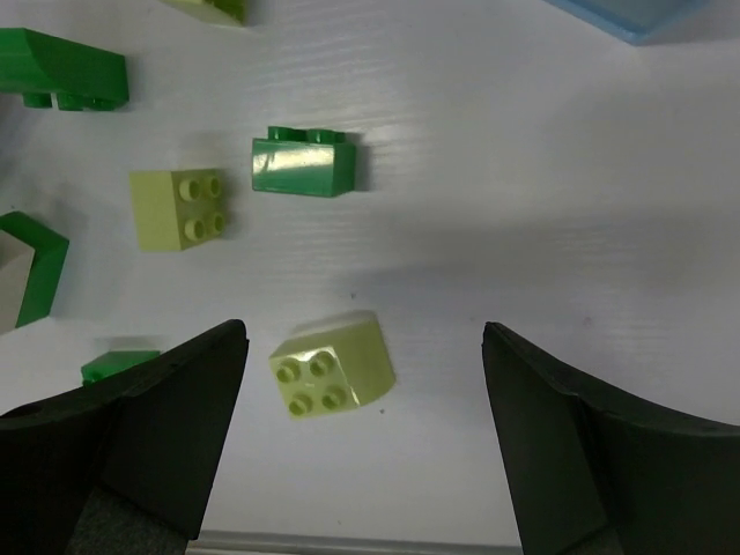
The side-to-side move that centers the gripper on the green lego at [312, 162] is 0.018 metres left.
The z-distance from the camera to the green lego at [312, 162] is 0.161 metres.
